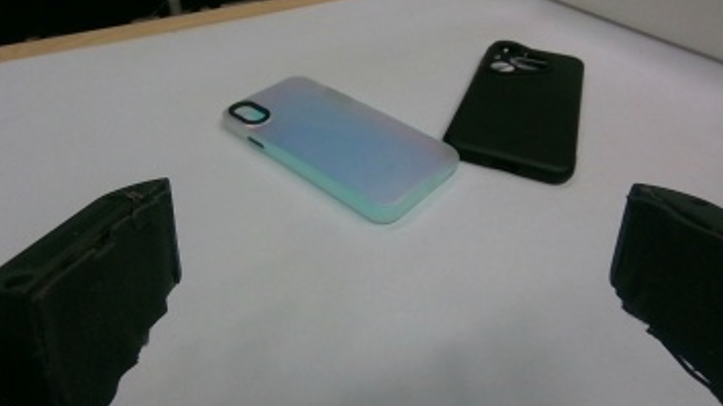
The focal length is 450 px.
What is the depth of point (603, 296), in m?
0.195
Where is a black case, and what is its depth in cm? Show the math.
Pixel: (519, 111)
Edges: (464, 95), (577, 124)
Size in the image = sqrt((577 - 464)^2 + (124 - 95)^2) = 117 px
Physical size: about 7.4 cm
Depth = focal length * physical size / size in the image = 450 * 7.4 / 117 = 28.5 cm
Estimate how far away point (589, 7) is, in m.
0.450
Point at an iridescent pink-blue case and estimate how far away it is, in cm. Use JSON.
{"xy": [340, 145], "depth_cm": 26.5}
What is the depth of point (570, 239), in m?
0.221
